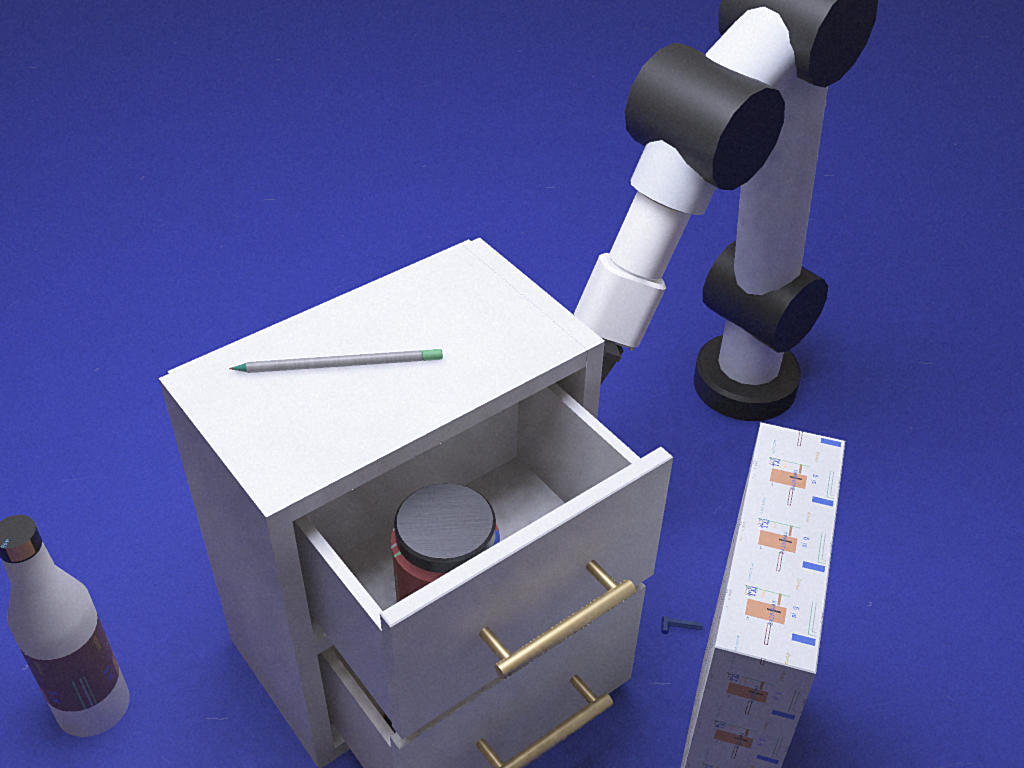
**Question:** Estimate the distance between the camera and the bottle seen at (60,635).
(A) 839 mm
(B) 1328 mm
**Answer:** A

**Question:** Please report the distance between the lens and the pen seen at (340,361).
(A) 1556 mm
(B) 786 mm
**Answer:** B

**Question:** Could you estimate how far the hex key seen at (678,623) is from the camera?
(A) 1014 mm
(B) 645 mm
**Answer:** A

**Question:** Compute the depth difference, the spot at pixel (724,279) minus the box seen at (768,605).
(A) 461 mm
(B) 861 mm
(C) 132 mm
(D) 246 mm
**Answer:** A

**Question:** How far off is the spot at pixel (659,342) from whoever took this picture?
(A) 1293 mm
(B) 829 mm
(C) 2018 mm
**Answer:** A

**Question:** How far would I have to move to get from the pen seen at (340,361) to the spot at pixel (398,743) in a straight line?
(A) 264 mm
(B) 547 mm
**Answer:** A

